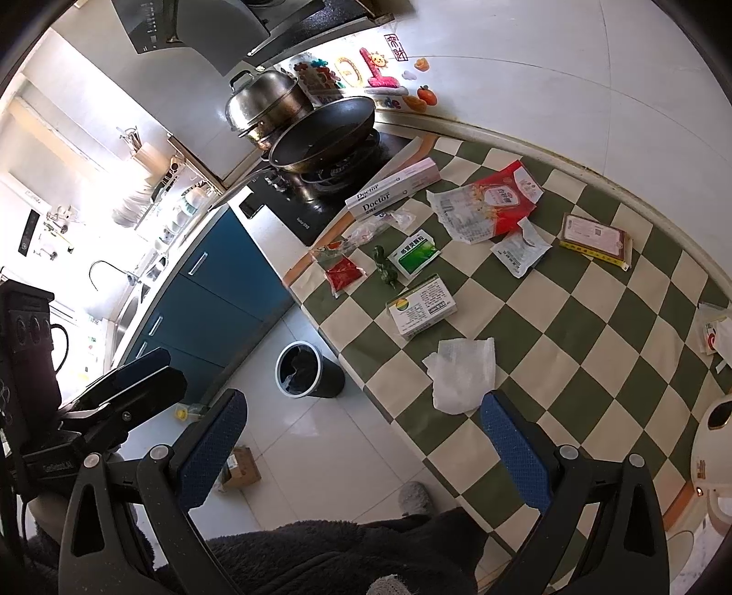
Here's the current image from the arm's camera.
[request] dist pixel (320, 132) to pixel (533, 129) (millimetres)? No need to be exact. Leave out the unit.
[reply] 598
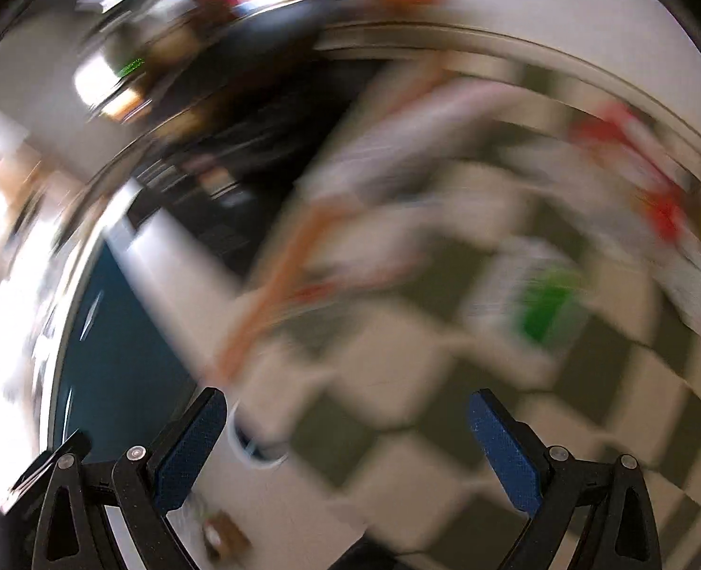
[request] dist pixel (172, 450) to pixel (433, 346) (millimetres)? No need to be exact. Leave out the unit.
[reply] 184
